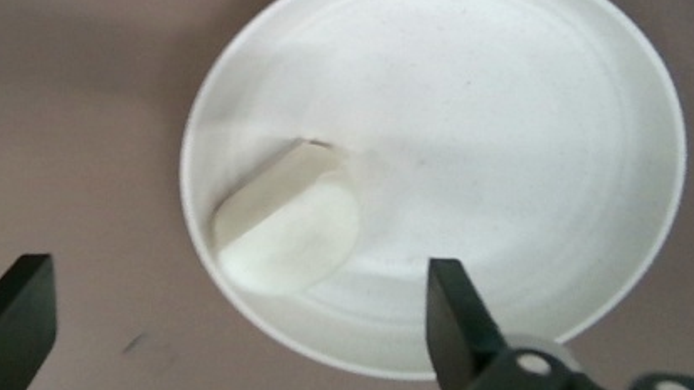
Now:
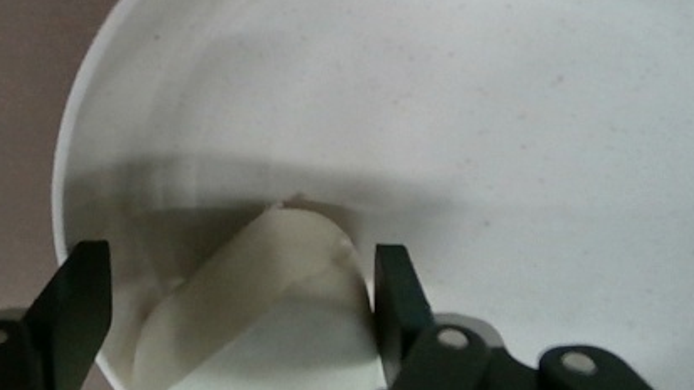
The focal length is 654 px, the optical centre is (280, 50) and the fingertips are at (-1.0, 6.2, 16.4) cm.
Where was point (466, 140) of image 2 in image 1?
[415, 113]
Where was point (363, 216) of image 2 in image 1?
[353, 152]
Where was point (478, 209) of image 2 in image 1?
[418, 153]
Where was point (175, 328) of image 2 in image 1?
[250, 204]
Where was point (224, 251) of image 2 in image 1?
[275, 165]
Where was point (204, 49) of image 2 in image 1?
[278, 49]
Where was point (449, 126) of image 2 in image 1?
[407, 104]
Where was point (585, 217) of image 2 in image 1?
[475, 162]
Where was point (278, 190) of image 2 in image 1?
[306, 134]
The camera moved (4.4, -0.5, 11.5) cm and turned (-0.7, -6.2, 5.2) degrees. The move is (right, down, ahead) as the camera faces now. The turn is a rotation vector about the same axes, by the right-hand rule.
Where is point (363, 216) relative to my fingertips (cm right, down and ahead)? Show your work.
Same point in image 1: (353, 152)
Lens distortion: small
Without the rotation = (353, 152) rotated by (0.7, 6.2, -5.2) degrees = (434, 135)
Disparity in y = 135 - 216 = -81 px
Pixels from centre = 135 - 50 = 85 px
Depth = (focal length * move down - pixels from centre * move ahead) / disparity = (654 * (-0.5) - 85 * 11.5) / (-81) = (-327 - 977.5) / (-81) = -1304.5 / (-81) = 16.1 cm
Right of the camera = (x - centre x) * depth / focal length = (363 - 280) * 16.1 / 654 = 2.0 cm
Down from the camera = (y - centre y) * depth / focal length = (216 - 50) * 16.1 / 654 = 4.1 cm
From the fingertips = (right, down, depth) - fingertips = (2.0, 4.1, 16.1) - (-1.0, 6.2, 16.4) = (3.0, -2.1, -0.3) cm
Between the fingers? no
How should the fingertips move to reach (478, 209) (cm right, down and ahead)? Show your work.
Same point in image 1: (418, 153)
Lens distortion: small
Without the rotation = (418, 153) rotated by (0.7, 6.2, -5.2) degrees = (502, 131)
Disparity in y = 131 - 209 = -78 px
Pixels from centre = 131 - 50 = 81 px
Depth = (focal length * move down - pixels from centre * move ahead) / disparity = (654 * (-0.5) - 81 * 11.5) / (-78) = (-327 - 931.5) / (-78) = -1258.5 / (-78) = 16.1 cm
Right of the camera = (x - centre x) * depth / focal length = (478 - 280) * 16.1 / 654 = 4.9 cm
Down from the camera = (y - centre y) * depth / focal length = (209 - 50) * 16.1 / 654 = 3.9 cm
From the fingertips = (right, down, depth) - fingertips = (4.9, 3.9, 16.1) - (-1.0, 6.2, 16.4) = (5.9, -2.3, -0.3) cm
Between the fingers? no
